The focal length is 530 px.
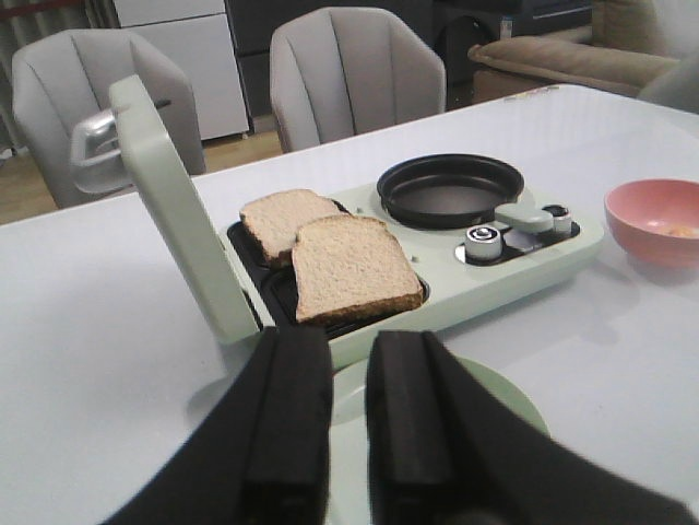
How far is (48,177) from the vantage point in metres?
1.502

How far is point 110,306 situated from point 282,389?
0.579 m

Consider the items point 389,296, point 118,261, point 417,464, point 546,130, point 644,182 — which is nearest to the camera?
point 417,464

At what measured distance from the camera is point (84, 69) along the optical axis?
159.3 cm

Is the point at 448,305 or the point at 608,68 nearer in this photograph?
the point at 448,305

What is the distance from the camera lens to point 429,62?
1.412 meters

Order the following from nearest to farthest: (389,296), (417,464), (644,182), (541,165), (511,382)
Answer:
(417,464) < (511,382) < (389,296) < (644,182) < (541,165)

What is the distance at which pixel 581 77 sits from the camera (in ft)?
5.267

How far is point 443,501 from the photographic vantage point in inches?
2.97

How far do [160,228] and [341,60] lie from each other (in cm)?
123.3

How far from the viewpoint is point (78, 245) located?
2.442 feet

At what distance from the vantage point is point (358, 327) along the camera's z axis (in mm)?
440

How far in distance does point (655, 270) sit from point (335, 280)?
0.342 metres

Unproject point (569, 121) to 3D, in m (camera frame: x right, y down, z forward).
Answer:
(0.394, -0.209, 0.970)

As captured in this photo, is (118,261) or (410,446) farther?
(118,261)

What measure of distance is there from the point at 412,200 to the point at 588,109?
0.566 m

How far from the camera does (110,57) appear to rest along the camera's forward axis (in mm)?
1605

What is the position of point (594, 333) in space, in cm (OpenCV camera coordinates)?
(22.2, 8.6, 49.0)

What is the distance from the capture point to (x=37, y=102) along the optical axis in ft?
4.808

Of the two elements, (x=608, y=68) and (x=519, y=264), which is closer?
(x=519, y=264)

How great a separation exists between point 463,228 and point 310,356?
0.472 m

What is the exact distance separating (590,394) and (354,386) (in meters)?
0.189

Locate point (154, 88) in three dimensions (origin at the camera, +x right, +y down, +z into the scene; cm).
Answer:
(-59.2, -45.3, 162.9)
